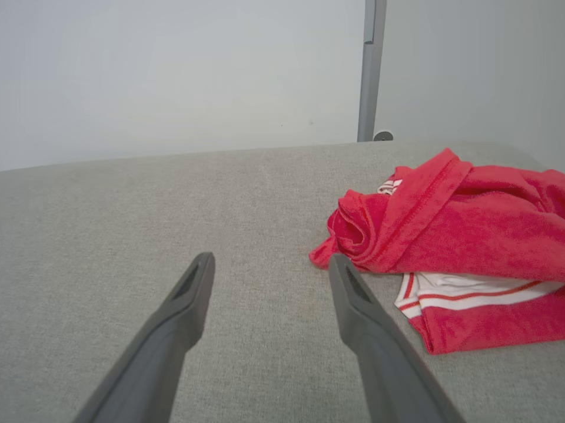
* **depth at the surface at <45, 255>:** 31.6cm
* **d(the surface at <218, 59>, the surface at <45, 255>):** 46.2cm
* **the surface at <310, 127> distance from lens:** 65.4cm
